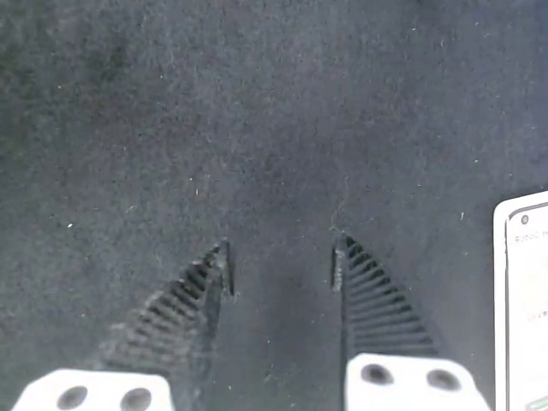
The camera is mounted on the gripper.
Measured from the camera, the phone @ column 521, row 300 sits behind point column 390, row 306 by 99 mm.
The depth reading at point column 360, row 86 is 163 mm.
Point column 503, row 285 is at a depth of 192 mm.
